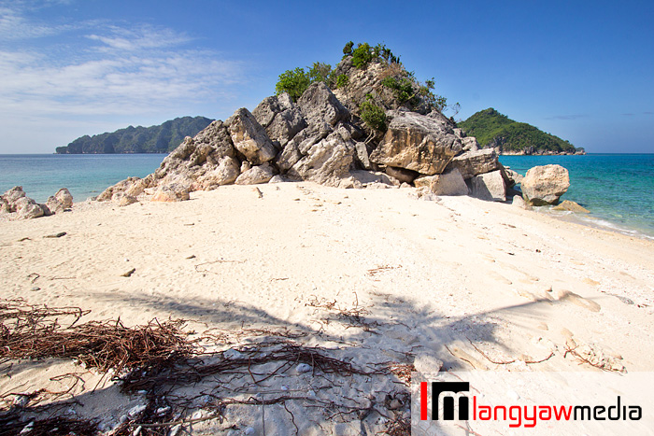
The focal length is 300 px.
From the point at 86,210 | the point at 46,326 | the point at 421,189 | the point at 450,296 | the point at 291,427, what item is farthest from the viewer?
the point at 421,189

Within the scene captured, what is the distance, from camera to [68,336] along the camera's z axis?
9.53 feet

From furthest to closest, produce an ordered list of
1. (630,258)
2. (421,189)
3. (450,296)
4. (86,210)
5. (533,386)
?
(421,189)
(86,210)
(630,258)
(450,296)
(533,386)

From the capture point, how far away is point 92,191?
61.0 feet

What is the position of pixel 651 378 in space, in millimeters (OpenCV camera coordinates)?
(3233, 1600, 2947)

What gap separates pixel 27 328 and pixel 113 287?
1.19 meters

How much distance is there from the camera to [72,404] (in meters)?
2.17

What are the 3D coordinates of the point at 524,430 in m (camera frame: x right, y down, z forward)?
(1.52, 1.64, 2.28)

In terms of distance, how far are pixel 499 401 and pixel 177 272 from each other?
4.62 meters

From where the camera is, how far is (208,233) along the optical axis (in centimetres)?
689

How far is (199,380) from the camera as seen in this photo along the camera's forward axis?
2.44 m

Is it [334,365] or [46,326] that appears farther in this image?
[46,326]

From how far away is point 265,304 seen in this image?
4043 millimetres

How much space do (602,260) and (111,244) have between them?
11010 millimetres

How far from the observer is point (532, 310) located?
4031 mm

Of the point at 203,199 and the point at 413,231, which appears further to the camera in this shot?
the point at 203,199

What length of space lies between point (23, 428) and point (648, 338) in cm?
625

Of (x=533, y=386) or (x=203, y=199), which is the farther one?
(x=203, y=199)

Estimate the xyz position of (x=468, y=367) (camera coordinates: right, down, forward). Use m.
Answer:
(1.38, 1.46, 2.89)

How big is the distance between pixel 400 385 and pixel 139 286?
391 cm

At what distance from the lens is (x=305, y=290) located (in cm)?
444

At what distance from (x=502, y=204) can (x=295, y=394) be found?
1442 centimetres

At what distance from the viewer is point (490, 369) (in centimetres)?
287
